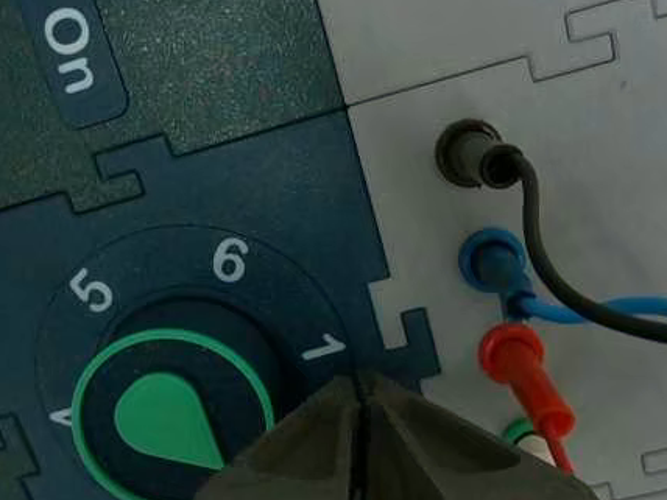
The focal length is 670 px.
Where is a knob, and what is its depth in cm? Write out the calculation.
Pixel: (165, 422)
Opposite edges: (94, 479), (250, 320)
Size in the image = √((250 − 94)² + (479 − 320)²) = 223 px
Real size ≈ 4.6 cm
Distance from the camera = focal length × real size / size in the image = 670 × 4.6 / 223 = 13.8 cm
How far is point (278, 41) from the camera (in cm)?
13.2
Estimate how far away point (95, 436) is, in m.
0.14
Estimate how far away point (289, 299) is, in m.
0.15
